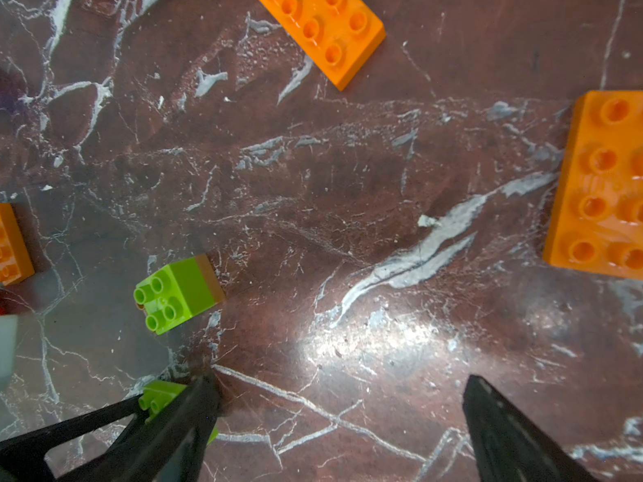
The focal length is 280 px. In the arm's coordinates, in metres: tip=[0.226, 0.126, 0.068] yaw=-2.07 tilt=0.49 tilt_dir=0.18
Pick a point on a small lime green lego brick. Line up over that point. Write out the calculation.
Small lime green lego brick: at (178, 292)
Where the gripper would land: (374, 321)
Offset right in the image: about -0.105 m
Offset up in the image: about 0.013 m
Image right, in the arm's axes = (cos(yaw), sin(yaw)) = (cos(-2.07), sin(-2.07)) = (-0.479, -0.878)
Image up, in the arm's axes = (-sin(yaw), cos(yaw)) = (0.878, -0.479)
Move = offset right * image right + offset up * image up = -0.105 * (-0.479, -0.878) + 0.013 * (0.878, -0.479) = (0.062, 0.086) m
Target = tip + move = (0.226, 0.126) + (0.062, 0.086) = (0.288, 0.212) m
Distance to move = sqrt(0.062^2 + 0.086^2) = 0.106 m
Lined up to begin with (within 0.02 m)? 0.106 >= 0.02, so no
